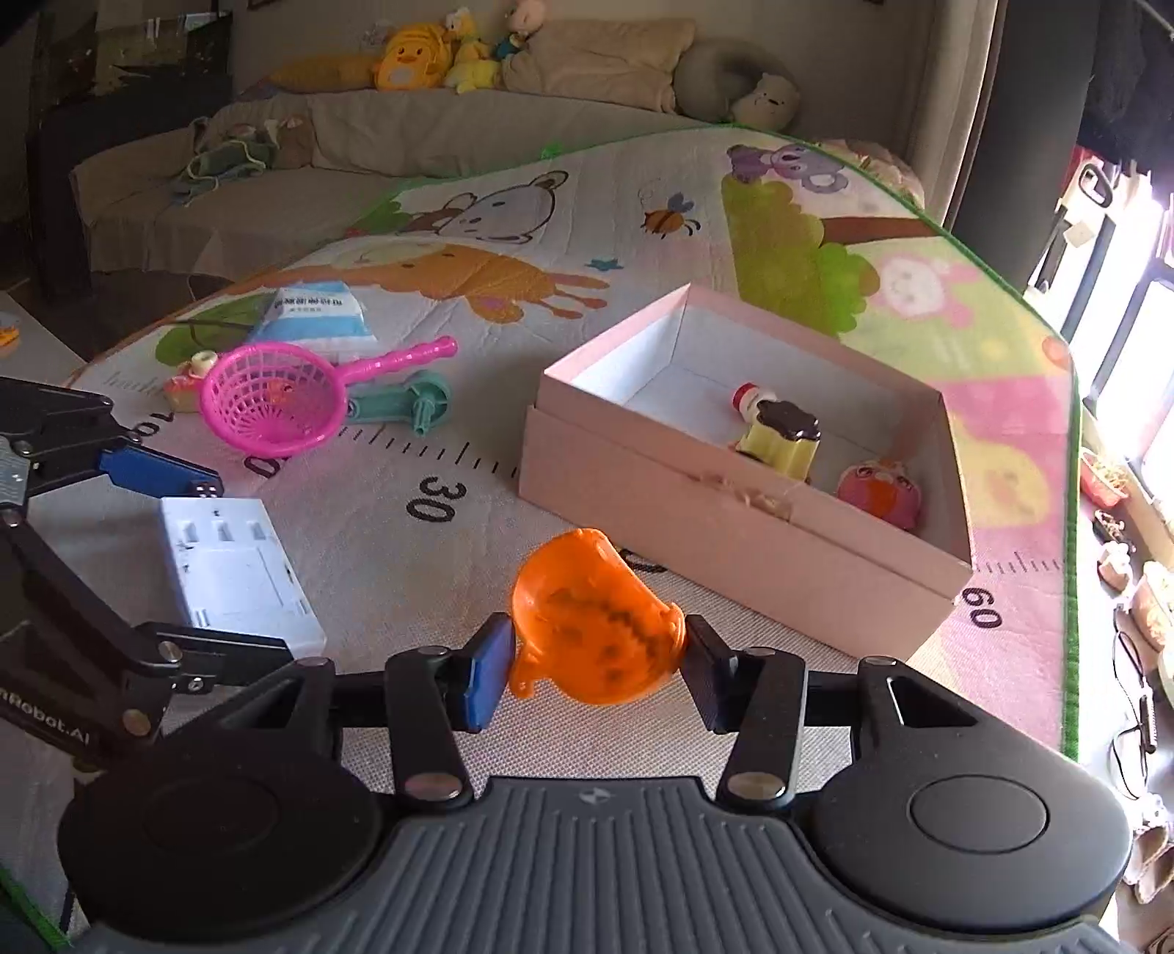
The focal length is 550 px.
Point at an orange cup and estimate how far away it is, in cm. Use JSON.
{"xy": [594, 623], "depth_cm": 12.5}
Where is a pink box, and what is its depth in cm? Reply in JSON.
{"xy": [734, 543], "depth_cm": 22.0}
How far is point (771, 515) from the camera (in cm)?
20.5
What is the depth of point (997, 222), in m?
0.74
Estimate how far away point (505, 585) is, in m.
0.23
